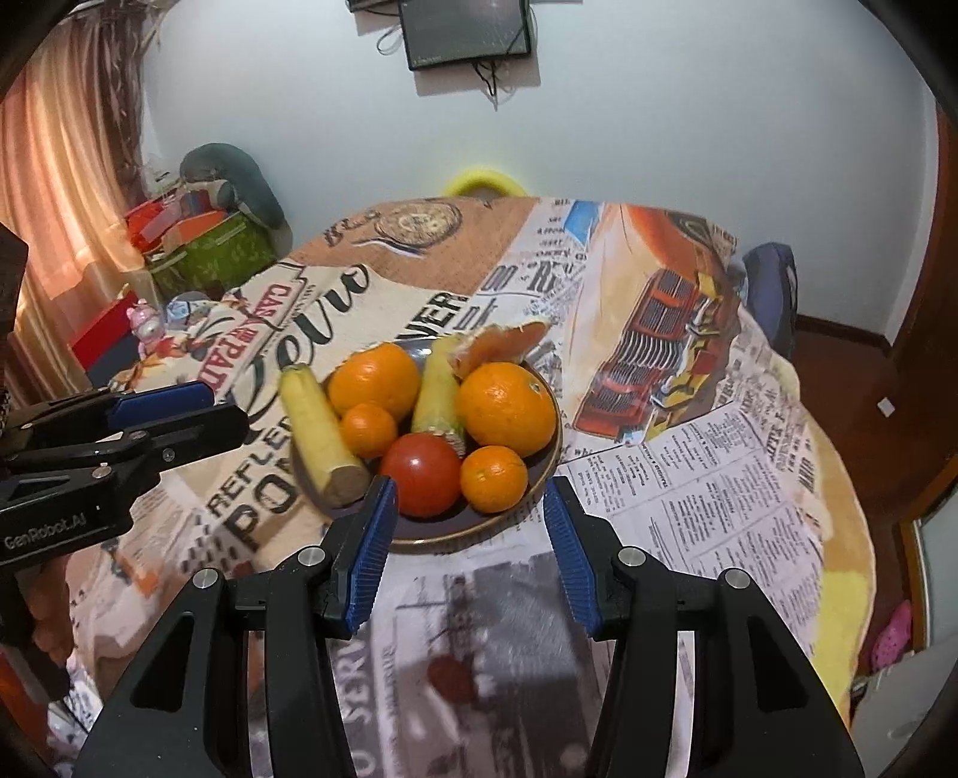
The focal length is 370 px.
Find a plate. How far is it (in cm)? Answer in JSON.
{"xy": [464, 525], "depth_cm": 19.8}
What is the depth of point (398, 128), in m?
1.04
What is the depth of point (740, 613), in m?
0.05
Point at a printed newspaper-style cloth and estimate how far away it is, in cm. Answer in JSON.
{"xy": [690, 438], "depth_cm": 22.9}
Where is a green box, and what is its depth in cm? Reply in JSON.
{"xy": [231, 252], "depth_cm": 121.9}
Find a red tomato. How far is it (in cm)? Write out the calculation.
Position in the image: (420, 463)
Edge pixels: (404, 435), (443, 512)
Span in pixels = √((443 − 404)² + (512 − 435)²) = 86 px
True span ≈ 4.9 cm
Depth = focal length × true span / span in pixels = 370 × 4.9 / 86 = 21.1 cm
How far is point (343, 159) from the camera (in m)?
1.15
